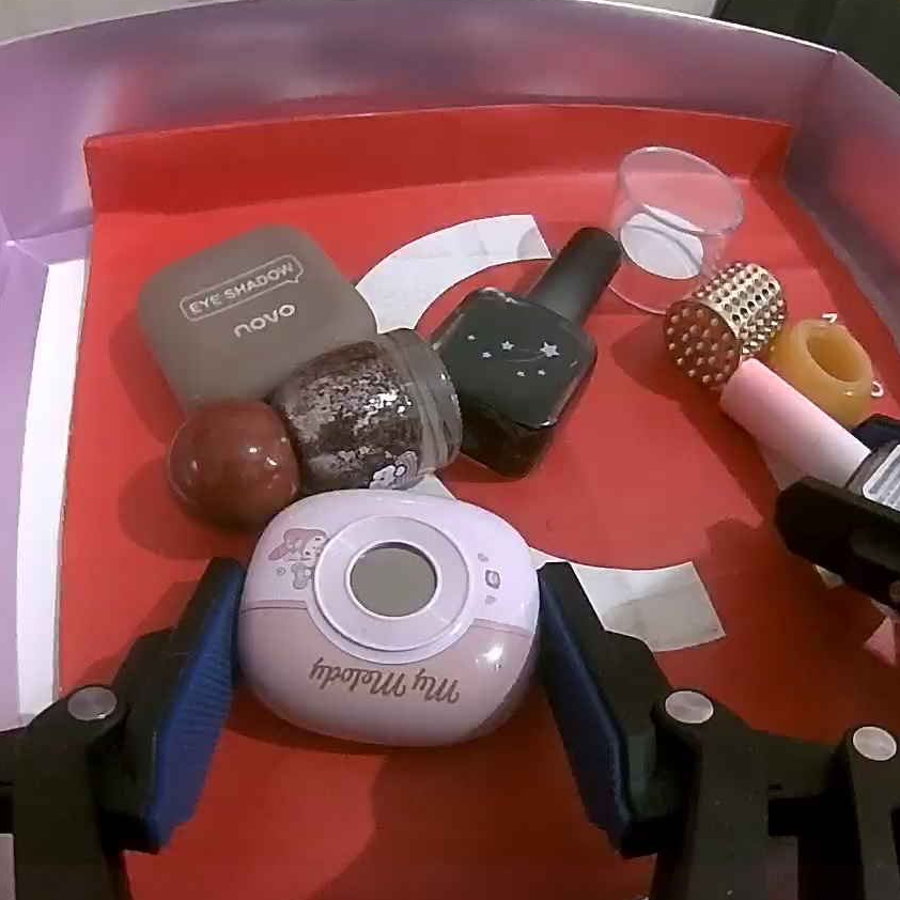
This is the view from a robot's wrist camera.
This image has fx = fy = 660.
### Hey, how wide's the lilac case? [centimeters] Tell me briefly.
Just about 4.9 centimeters.

### For the lilac case and the grey compact, whose distance to the camera is larger? Answer in a sentence.
The grey compact is farther.

### What distance is there between the grey compact at (249, 316) and the lilac case at (388, 648)? [centimeters] Answer in a sentence.
That's roughly 8.0 centimeters.

